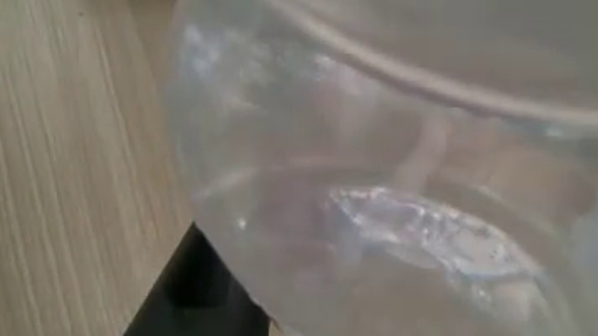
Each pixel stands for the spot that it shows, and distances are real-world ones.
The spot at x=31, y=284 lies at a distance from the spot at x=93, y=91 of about 0.13 m.
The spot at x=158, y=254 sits 0.36 m from the camera.
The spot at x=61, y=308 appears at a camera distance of 0.32 m.
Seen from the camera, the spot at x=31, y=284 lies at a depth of 0.31 m.
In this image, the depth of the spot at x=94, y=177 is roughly 0.35 m.
